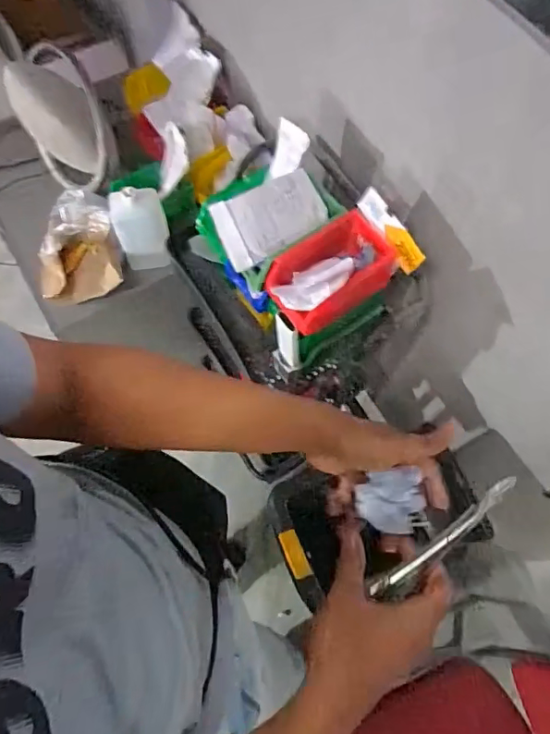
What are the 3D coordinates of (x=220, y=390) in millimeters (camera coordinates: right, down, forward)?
(-53, 23, 509)

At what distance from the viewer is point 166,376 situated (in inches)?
19.93

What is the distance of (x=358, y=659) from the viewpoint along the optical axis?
0.40 metres

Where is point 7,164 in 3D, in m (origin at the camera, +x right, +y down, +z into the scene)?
(-0.602, -0.457, 1.184)

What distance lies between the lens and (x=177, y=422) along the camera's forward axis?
0.51 metres

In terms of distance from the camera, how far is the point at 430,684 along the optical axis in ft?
4.02

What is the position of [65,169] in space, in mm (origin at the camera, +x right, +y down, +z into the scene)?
(-457, -429, 1142)

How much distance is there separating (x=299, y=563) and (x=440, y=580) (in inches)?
24.04

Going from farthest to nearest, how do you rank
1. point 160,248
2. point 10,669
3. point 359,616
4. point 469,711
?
point 469,711 > point 160,248 > point 359,616 > point 10,669

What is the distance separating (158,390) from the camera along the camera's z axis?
504 millimetres

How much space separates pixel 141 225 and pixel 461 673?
1208 millimetres

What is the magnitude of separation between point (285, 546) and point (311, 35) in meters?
0.99

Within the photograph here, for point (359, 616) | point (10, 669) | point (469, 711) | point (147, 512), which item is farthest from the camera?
point (469, 711)

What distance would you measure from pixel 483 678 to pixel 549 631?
0.660 ft

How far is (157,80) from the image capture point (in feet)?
3.94

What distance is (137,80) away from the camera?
1205 mm

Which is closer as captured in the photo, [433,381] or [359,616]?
[359,616]

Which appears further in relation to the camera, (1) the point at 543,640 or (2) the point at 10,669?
(1) the point at 543,640

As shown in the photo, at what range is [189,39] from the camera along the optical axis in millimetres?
1129

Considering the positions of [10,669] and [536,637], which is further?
[536,637]

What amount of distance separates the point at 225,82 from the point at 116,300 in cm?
51.0

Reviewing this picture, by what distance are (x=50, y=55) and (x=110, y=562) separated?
1.04 metres

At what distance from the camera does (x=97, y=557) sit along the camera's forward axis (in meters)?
0.39
